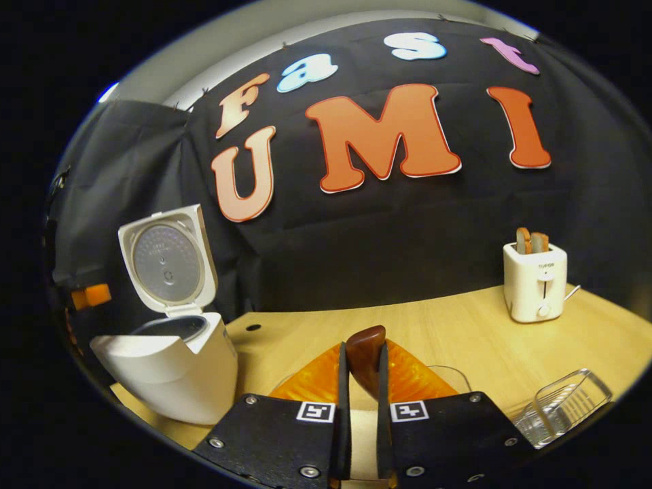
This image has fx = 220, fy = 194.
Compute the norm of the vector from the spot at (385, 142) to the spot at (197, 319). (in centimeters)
~60.4 centimeters.
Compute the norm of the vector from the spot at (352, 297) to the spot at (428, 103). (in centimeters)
~65.6 centimeters.
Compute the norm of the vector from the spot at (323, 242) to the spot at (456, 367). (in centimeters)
~46.8 centimeters.
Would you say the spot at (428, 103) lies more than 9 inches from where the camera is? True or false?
True.
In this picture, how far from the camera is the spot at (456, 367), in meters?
~0.248 meters.
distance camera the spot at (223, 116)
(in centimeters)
~70.2 centimeters.
